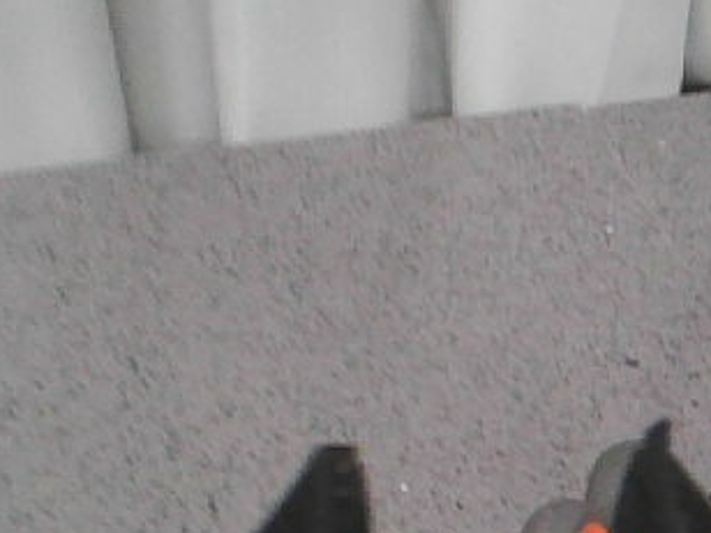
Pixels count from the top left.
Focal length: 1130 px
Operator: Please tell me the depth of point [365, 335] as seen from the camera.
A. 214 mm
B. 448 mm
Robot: B
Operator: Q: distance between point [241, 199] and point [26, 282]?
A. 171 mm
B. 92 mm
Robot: B
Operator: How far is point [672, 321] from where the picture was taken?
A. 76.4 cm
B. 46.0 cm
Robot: B
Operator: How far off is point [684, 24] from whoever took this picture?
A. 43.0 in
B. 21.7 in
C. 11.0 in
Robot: B
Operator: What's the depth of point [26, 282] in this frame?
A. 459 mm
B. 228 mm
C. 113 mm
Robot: A
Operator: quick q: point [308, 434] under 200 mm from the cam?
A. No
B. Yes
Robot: A
